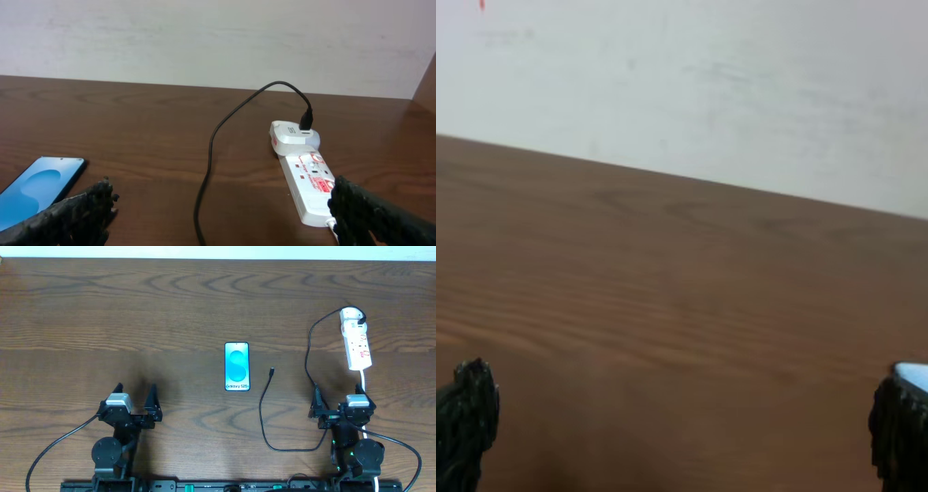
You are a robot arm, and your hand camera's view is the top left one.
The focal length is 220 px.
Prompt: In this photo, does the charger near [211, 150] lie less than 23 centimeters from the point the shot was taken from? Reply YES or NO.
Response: NO

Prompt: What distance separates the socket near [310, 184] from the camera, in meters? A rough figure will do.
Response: Maybe 0.29 meters.

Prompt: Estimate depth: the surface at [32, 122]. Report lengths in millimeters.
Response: Depth: 445 millimeters.

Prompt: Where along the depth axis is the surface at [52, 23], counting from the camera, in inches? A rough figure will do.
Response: Somewhere near 21 inches.

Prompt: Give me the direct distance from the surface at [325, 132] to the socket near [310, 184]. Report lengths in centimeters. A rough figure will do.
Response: Close to 20 centimeters.

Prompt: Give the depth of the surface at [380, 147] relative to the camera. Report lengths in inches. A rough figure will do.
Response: 16 inches from the camera.

